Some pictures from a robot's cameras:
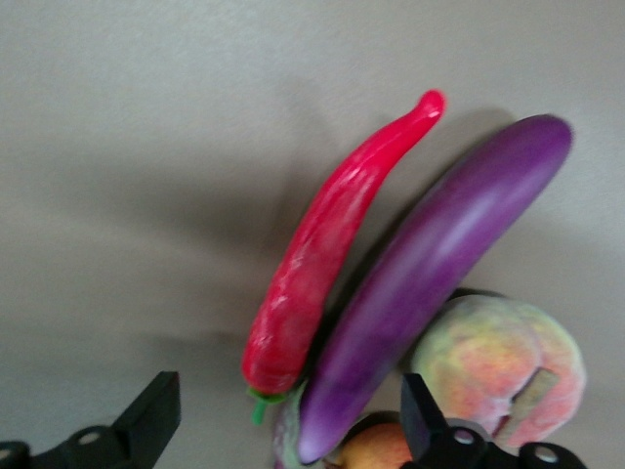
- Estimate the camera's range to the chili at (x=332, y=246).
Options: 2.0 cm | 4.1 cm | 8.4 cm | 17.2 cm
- 17.2 cm
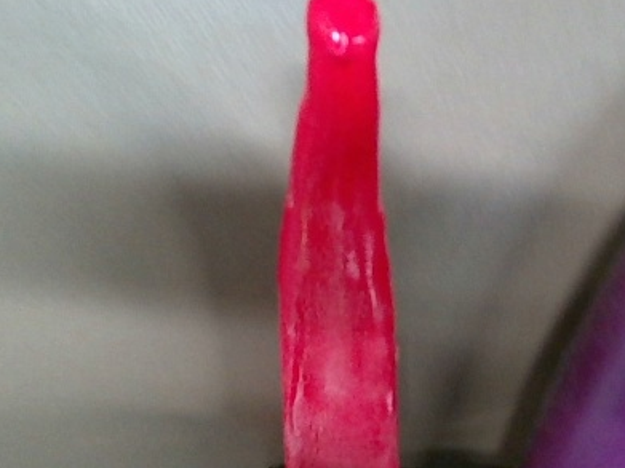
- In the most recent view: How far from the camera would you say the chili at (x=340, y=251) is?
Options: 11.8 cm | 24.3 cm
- 11.8 cm
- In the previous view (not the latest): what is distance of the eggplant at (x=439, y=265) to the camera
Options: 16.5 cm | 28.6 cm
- 16.5 cm
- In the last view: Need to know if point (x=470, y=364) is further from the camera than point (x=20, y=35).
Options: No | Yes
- Yes
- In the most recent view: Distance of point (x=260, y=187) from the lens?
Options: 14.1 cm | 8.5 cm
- 14.1 cm
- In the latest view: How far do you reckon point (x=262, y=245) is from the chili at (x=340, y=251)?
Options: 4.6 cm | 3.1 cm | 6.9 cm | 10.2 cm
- 3.1 cm
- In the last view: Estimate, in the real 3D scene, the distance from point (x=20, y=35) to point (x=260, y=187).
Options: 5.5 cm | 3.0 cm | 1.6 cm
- 5.5 cm
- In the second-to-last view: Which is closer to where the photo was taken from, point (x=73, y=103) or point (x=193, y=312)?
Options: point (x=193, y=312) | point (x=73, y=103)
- point (x=73, y=103)
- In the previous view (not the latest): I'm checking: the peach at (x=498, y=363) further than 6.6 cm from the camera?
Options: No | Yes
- Yes
